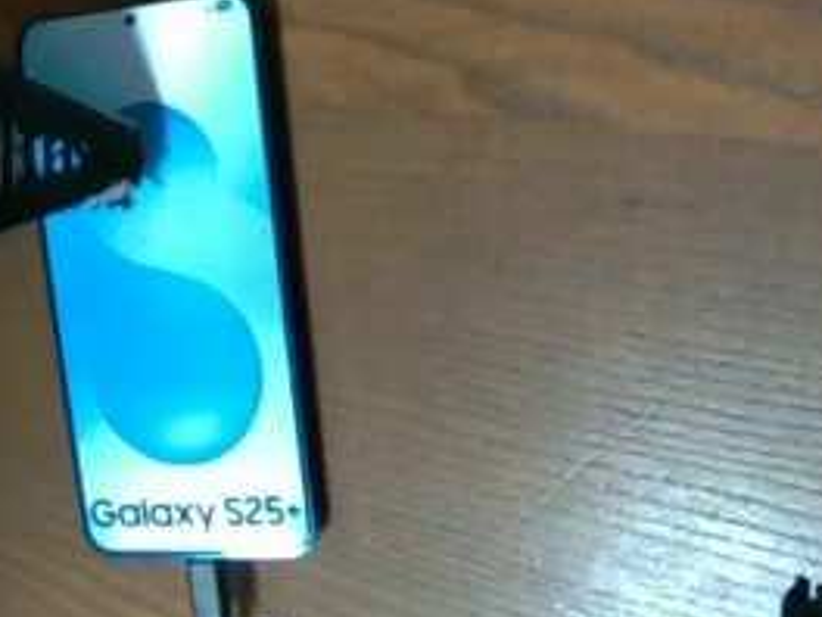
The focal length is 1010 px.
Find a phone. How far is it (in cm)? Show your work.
Pixel: (179, 269)
Edges: (146, 3), (209, 557)
Span in the image = √((209 - 146)² + (557 - 3)²) = 558 px
True span ≈ 15.7 cm
Depth = focal length · true span / span in the image = 1010 · 15.7 / 558 = 28.4 cm
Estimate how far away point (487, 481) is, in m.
0.264
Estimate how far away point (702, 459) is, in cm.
23.8
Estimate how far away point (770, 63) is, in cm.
21.8
